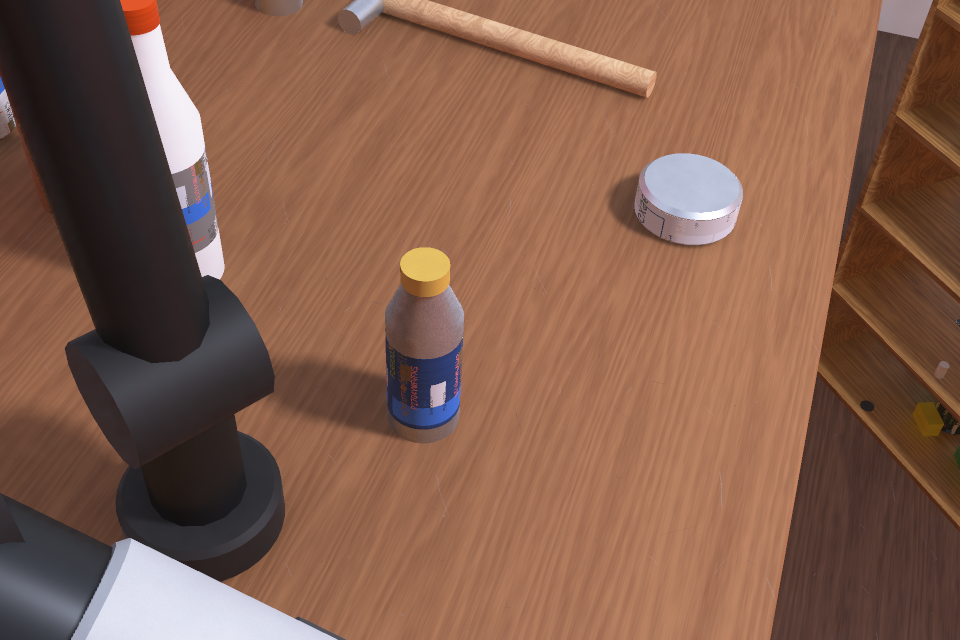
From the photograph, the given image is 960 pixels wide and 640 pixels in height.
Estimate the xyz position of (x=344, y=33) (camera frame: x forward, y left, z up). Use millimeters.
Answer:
(1098, 135, 284)

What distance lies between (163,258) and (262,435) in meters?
0.24

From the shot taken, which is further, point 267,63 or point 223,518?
point 267,63

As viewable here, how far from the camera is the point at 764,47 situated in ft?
3.66

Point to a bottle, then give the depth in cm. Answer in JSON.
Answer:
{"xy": [424, 349], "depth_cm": 67.9}

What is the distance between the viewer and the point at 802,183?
96.3cm

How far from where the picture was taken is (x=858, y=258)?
1.96 metres

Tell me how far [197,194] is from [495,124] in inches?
12.69

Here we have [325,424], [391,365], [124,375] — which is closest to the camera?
[124,375]

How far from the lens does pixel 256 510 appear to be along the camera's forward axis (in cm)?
66.1

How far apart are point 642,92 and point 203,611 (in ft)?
2.67

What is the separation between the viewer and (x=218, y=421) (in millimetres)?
591

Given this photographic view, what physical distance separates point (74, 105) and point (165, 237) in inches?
3.10

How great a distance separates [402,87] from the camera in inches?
40.83

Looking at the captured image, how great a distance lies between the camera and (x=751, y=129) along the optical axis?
1.01 meters

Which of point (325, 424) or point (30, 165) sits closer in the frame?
point (325, 424)

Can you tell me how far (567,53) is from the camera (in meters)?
1.05

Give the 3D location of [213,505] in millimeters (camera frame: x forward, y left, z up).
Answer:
(643, 155, -108)
